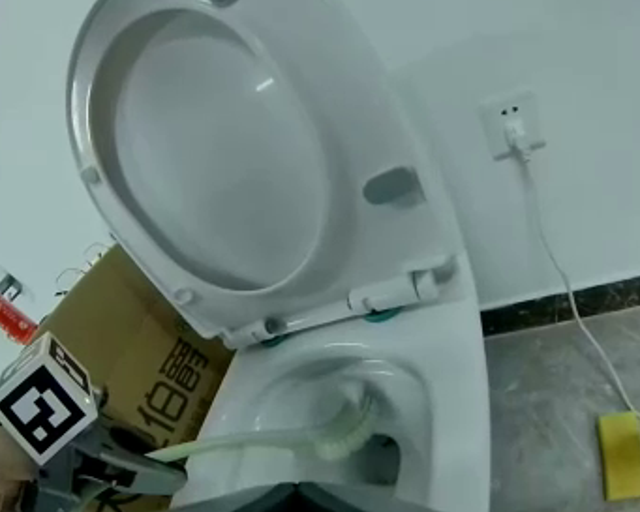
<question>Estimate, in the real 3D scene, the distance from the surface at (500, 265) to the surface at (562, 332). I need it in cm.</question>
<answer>23.5 centimeters.</answer>
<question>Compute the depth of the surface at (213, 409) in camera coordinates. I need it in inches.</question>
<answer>13.5 inches.</answer>
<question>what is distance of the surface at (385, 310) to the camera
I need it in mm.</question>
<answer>295 millimeters.</answer>
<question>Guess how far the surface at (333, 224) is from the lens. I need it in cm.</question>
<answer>24.8 centimeters.</answer>
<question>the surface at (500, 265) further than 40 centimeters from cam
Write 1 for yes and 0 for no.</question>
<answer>1</answer>
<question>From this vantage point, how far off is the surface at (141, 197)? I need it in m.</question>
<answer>0.314 meters.</answer>
